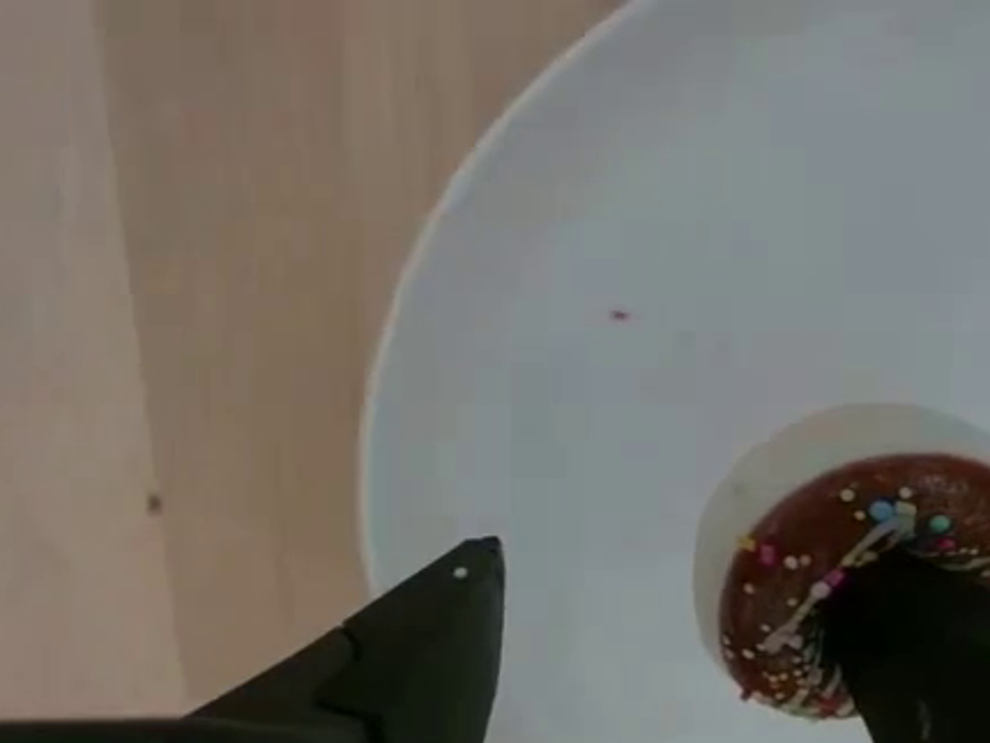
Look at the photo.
To point right at the mini brown sprinkled donut seen at (788, 544), I need to shift 1.4 cm to the right and 1.1 cm up.
From the fingertips, the distance to the white plate seen at (537, 274) comes to 5.5 cm.
